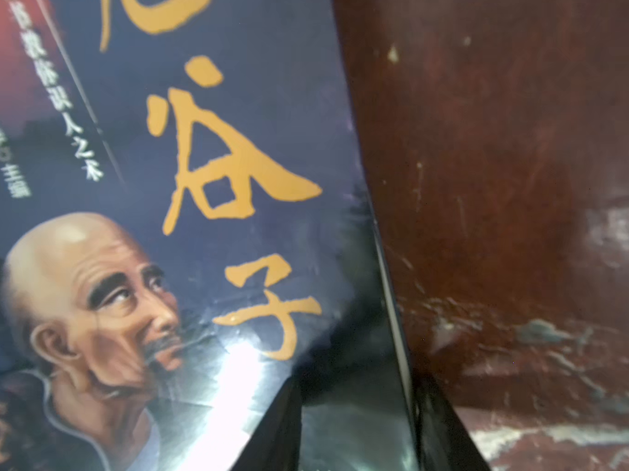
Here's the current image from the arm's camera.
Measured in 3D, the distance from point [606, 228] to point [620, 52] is 3 centimetres.
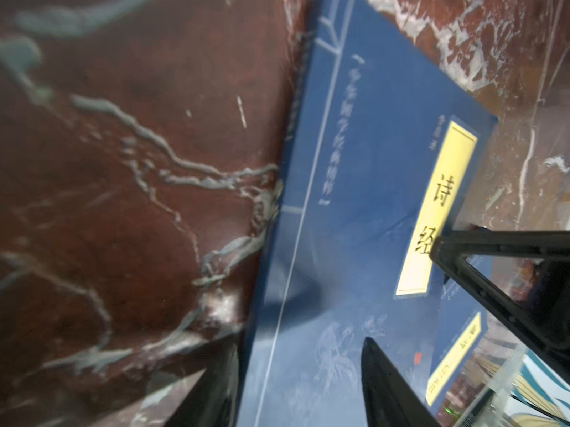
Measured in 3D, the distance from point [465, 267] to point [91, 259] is 17 centimetres.
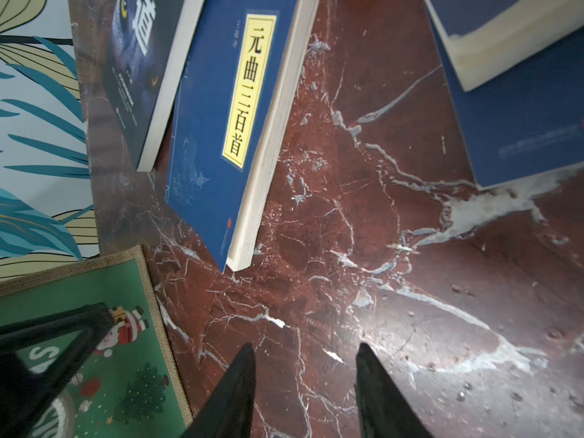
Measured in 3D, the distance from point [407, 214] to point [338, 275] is 6 centimetres.
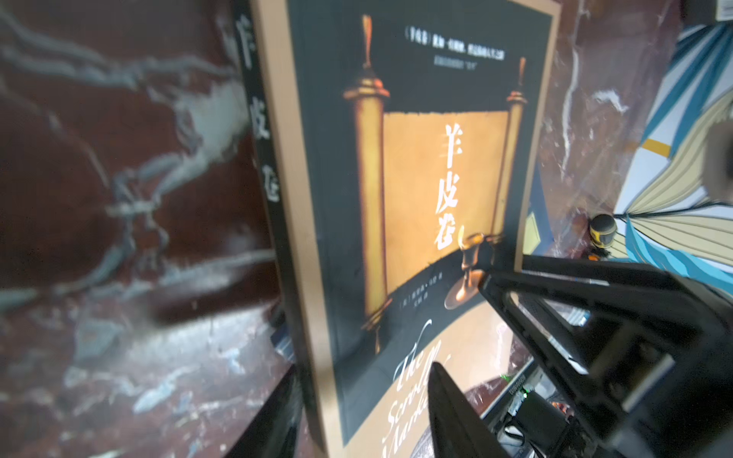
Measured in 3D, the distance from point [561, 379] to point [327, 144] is 15 centimetres.
